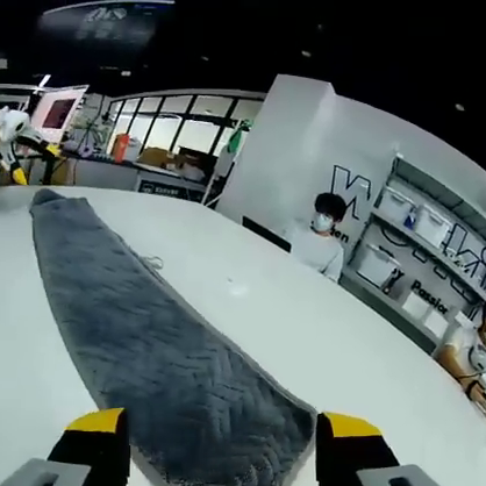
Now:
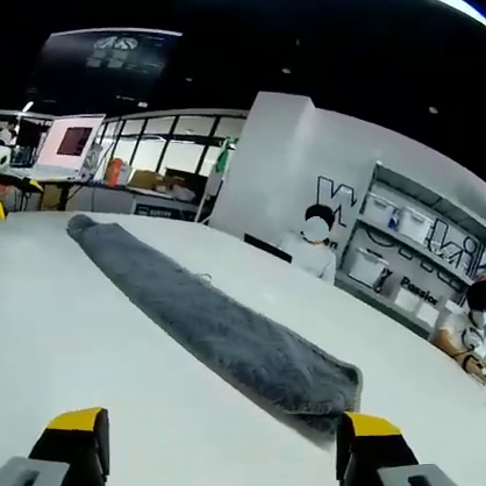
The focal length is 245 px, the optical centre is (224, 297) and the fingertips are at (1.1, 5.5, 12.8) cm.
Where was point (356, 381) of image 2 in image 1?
[307, 435]
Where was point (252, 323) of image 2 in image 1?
[179, 329]
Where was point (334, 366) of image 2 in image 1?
[283, 406]
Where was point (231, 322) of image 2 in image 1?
[147, 325]
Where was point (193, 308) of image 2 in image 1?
[102, 302]
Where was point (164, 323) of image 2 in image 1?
[61, 322]
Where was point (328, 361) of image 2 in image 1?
[278, 396]
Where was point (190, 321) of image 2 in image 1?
[86, 320]
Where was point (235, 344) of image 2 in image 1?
[129, 360]
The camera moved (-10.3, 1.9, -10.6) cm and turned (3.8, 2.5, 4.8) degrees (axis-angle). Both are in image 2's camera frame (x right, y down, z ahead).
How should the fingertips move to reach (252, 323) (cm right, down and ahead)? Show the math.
Match in image 1: (179, 329)
Lens distortion: small
Without the rotation = (179, 329) rotated by (-3.8, -2.5, -4.8) degrees = (171, 350)
Parallax in x = 171 - 252 = -81 px
Pixels from centre = 171 - 224 = -53 px
Depth = (focal length · move right - pixels from centre · move ahead) / parallax = (245 · (-10.3) - (-53) · (-10.6)) / (-81) = (-2523.5 - 561.8) / (-81) = -3085.3 / (-81) = 38.1 cm
Right of the camera = (x - centre x) · depth / focal length = (252 - 224) · 38.1 / 245 = 4.4 cm
Down from the camera = (y - centre y) · depth / focal length = (323 - 297) · 38.1 / 245 = 4.0 cm
From the fingertips = (right, down, depth) - fingertips = (4.4, 4.0, 38.1) - (1.1, 5.5, 12.8) = (3.3, -1.5, 25.3) cm
Is that point where the fingertips would close? no
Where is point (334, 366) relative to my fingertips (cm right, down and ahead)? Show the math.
Match in image 1: (283, 406)
Lens distortion: large, but it mostly cancels out here
Without the rotation = (283, 406) rotated by (-3.8, -2.5, -4.8) degrees = (283, 420)
Parallax in y = 420 - 366 = 54 px
Pixels from centre = 420 - 297 = 123 px
Depth = (focal length · move down - pixels from centre · move ahead) / parallax = (245 · 1.9 - 123 · (-10.6)) / 54 = (465.5 - (-1303.8)) / 54 = 1769.3 / 54 = 32.8 cm
Right of the camera ≈ 16.3 cm
Down from the camera ≈ 10.3 cm
From the fingertips = (right, down, depth) - fingertips = (16.3, 10.3, 32.8) - (1.1, 5.5, 12.8) = (15.2, 4.8, 20.0) cm
Is that point where the fingertips would close? no
